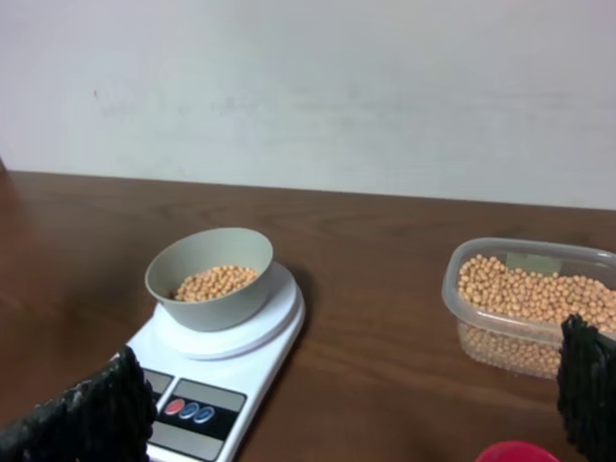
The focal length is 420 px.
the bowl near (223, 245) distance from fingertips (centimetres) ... 37.1
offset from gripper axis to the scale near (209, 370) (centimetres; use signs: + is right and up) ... [-11.3, -19.0]
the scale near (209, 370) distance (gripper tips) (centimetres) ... 30.1
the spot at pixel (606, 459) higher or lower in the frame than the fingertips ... lower
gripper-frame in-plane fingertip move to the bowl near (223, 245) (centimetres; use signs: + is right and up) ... [-12.5, -13.0]
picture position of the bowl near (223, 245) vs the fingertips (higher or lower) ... higher
